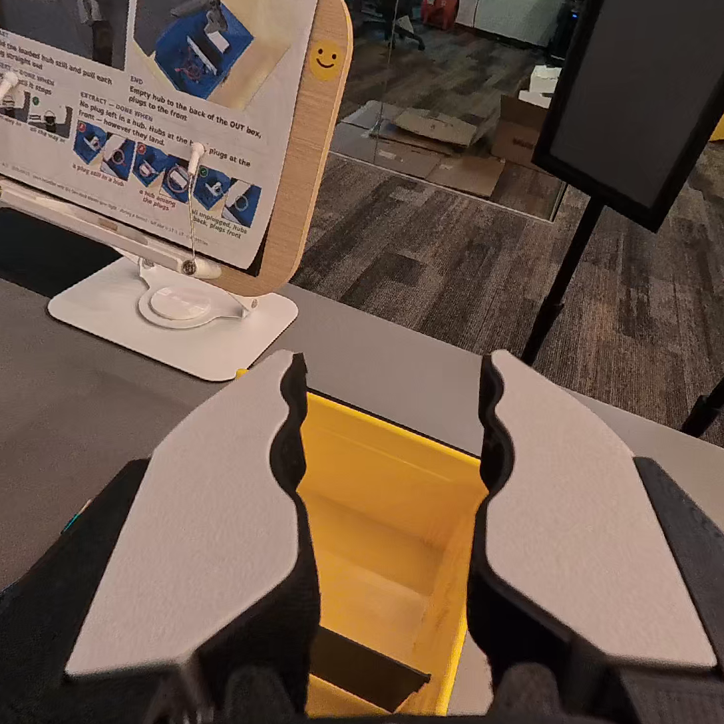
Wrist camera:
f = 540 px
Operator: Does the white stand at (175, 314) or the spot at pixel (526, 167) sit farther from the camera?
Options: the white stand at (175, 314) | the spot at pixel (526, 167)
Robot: the spot at pixel (526, 167)
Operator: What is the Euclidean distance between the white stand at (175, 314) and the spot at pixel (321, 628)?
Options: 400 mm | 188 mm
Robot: 400 mm
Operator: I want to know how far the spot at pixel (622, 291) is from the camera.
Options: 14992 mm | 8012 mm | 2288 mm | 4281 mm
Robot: 2288 mm
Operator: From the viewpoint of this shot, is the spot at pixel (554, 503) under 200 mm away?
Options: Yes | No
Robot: Yes
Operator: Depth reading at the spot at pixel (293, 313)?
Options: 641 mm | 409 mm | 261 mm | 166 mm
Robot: 641 mm
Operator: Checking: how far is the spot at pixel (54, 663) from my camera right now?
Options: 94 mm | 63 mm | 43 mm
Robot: 63 mm
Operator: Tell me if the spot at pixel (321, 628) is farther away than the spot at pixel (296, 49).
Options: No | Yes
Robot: No
